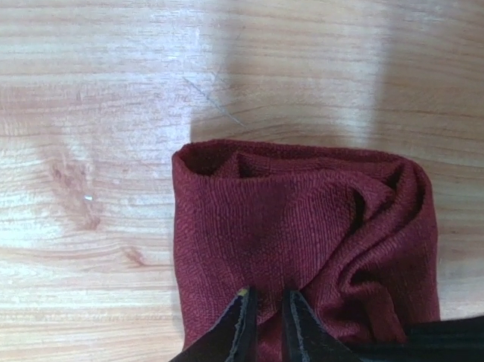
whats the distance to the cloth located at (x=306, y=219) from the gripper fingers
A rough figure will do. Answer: approximately 3 centimeters
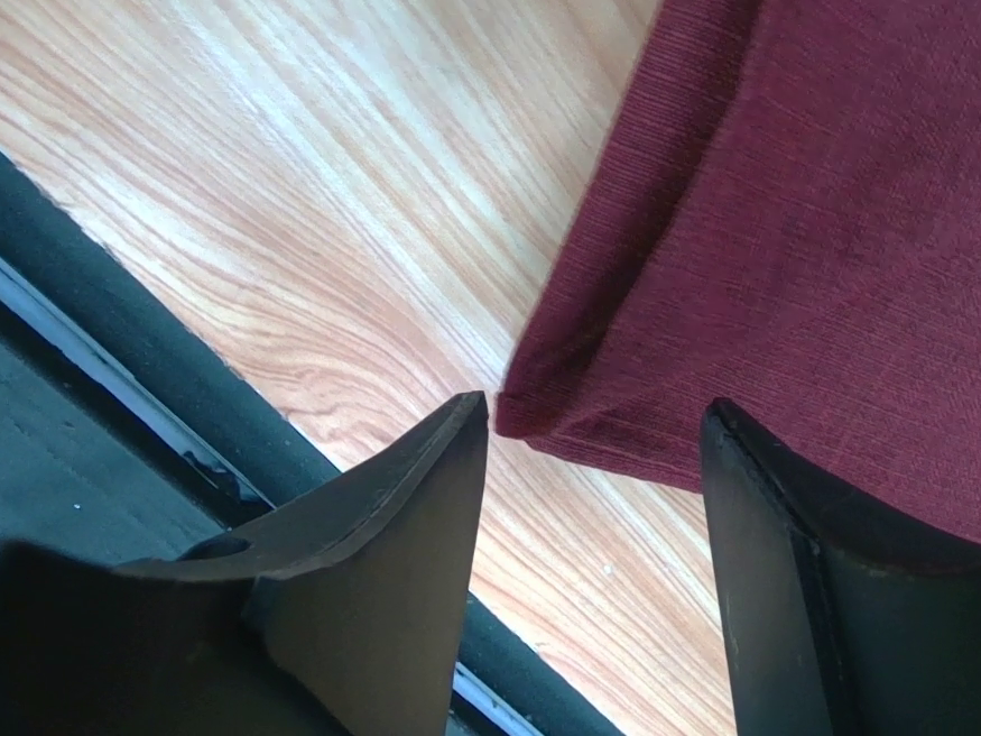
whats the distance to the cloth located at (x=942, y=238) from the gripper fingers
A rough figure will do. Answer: approximately 9 centimeters
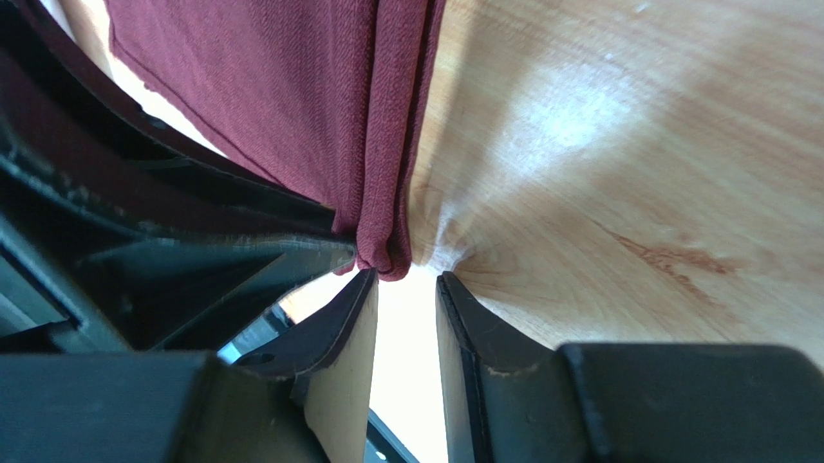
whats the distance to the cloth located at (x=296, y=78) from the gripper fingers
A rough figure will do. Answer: approximately 9 centimeters
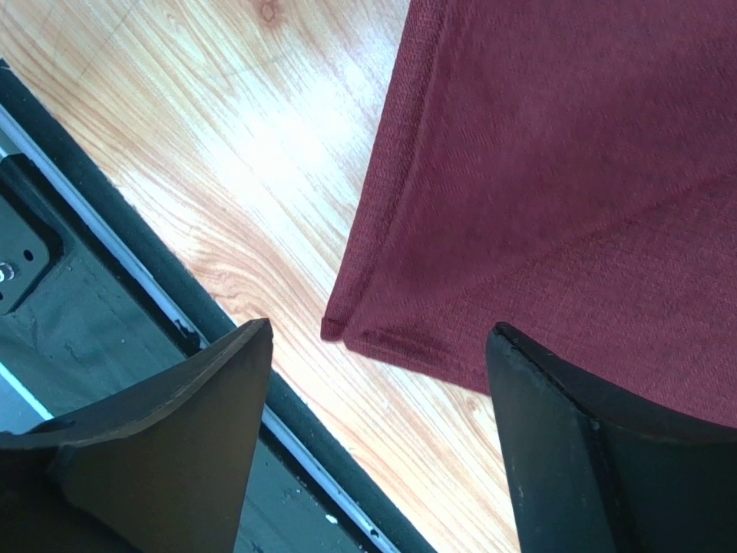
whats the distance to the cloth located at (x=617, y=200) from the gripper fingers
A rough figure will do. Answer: approximately 10 centimeters
